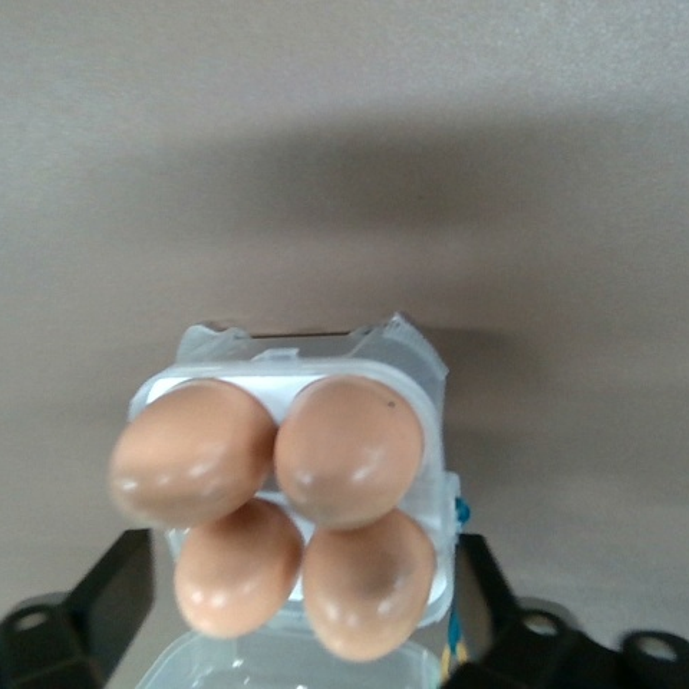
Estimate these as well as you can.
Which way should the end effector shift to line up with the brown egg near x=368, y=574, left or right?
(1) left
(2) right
(2) right
